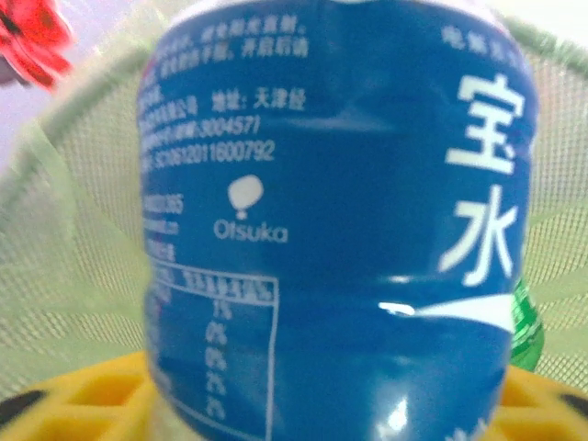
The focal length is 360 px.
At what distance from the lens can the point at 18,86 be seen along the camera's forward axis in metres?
0.292

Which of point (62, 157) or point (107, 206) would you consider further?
point (107, 206)

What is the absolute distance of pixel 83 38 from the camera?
26.1 centimetres

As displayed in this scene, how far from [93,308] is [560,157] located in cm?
22.9

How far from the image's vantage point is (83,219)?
0.155 metres

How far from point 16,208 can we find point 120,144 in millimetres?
56

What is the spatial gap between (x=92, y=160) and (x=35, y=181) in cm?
2.8

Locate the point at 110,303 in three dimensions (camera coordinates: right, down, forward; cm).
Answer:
(-8.9, 4.1, 17.4)

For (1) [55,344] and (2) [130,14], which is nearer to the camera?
(1) [55,344]

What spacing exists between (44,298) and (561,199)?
0.759ft

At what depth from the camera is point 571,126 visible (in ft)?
0.540

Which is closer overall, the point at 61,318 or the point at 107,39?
the point at 61,318

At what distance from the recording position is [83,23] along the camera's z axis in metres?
0.252

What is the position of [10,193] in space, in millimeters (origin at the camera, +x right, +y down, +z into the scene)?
(-101, -10, 127)

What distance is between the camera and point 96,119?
0.508ft

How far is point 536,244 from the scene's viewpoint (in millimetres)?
187

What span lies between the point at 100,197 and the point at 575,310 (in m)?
0.232

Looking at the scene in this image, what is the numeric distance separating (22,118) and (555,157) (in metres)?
0.404

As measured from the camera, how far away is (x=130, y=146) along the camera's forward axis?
176 millimetres

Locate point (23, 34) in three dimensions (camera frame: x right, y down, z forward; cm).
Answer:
(-19.4, -13.3, 25.6)

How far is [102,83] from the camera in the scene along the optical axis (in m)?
0.155
